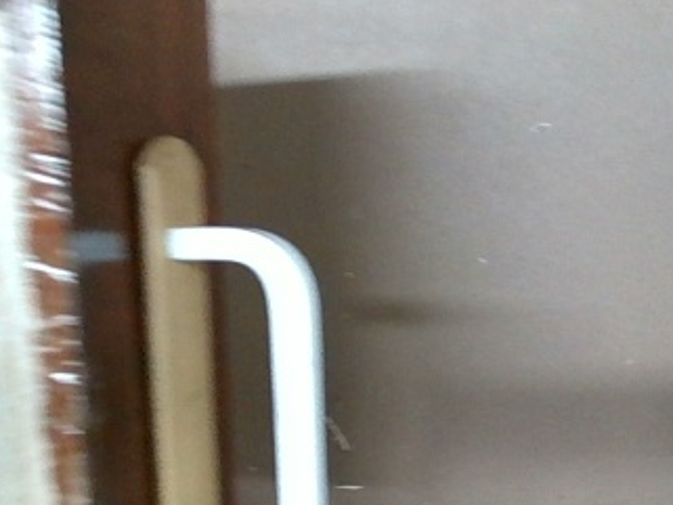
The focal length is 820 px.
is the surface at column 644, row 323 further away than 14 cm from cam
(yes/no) Yes
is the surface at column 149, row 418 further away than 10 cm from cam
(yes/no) Yes
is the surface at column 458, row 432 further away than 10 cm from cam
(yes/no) Yes
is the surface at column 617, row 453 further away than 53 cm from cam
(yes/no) No
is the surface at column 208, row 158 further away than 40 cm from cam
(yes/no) No
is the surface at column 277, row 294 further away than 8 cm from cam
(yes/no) Yes
